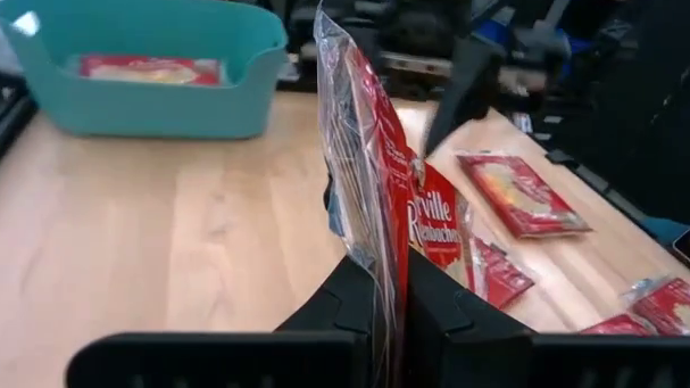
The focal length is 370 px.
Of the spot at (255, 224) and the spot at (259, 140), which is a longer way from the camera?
the spot at (259, 140)
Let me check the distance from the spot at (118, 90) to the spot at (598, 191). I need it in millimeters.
approximately 631 mm
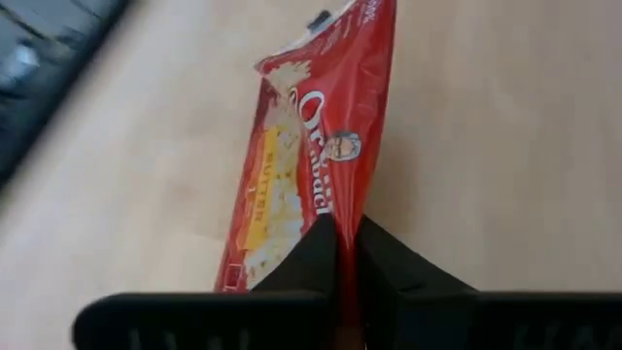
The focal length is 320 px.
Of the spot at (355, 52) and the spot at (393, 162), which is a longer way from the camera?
the spot at (393, 162)
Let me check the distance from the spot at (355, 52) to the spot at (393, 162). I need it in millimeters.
approximately 72 mm
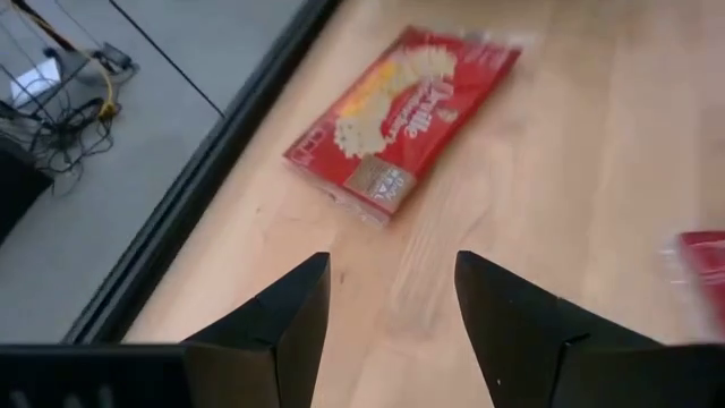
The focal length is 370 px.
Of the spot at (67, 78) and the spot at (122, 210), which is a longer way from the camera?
the spot at (67, 78)
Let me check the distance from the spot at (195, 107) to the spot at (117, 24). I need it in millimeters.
approximately 1495 mm
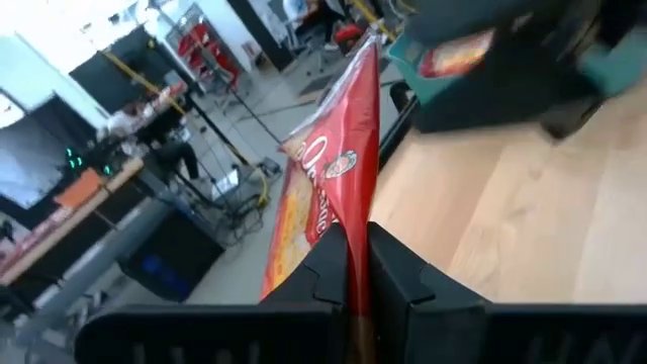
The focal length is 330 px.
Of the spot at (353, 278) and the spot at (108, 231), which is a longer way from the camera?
the spot at (108, 231)
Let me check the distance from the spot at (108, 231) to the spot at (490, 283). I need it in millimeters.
approximately 2683 mm
